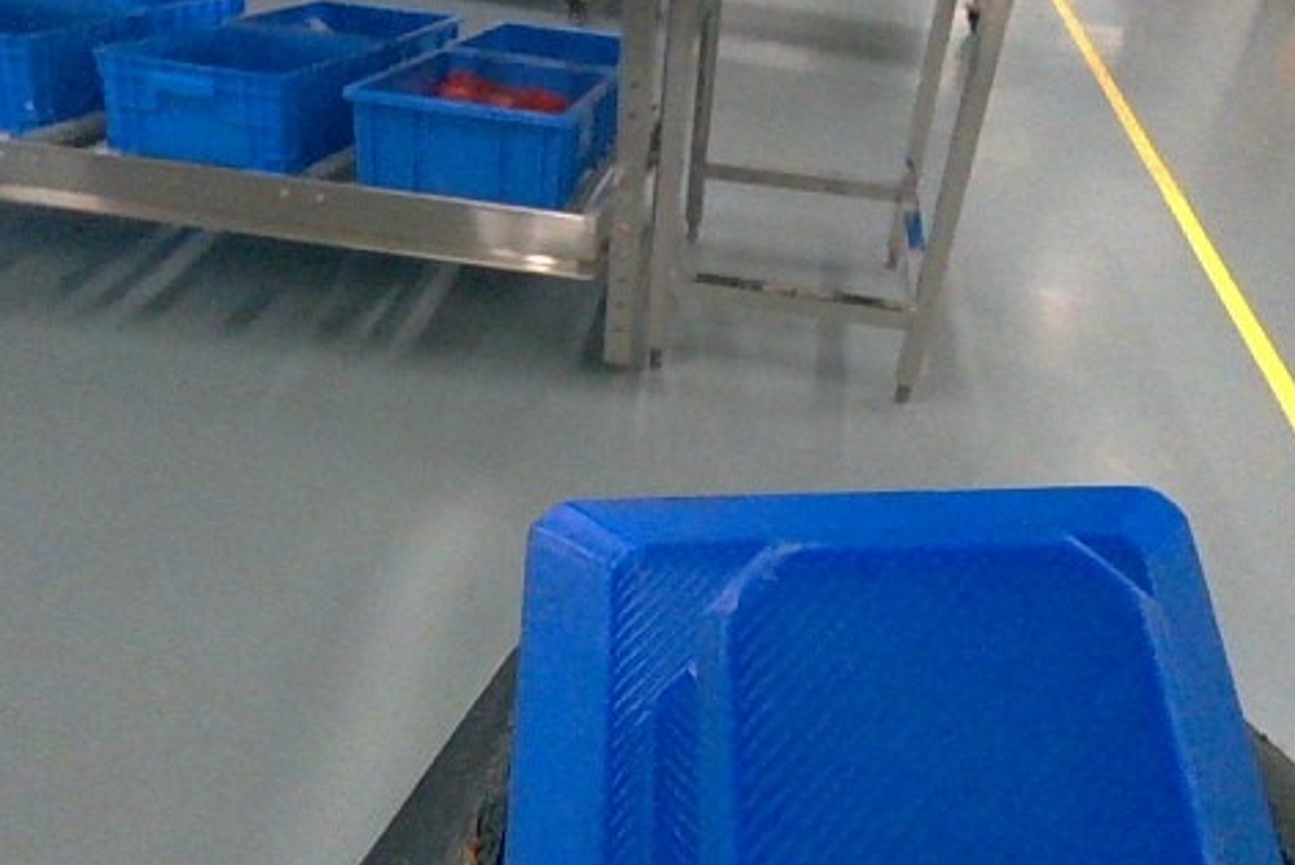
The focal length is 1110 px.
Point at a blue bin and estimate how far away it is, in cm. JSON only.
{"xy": [890, 775], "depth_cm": 6.4}
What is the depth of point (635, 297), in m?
1.954
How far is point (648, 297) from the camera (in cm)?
205.9
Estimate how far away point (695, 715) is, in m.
0.064
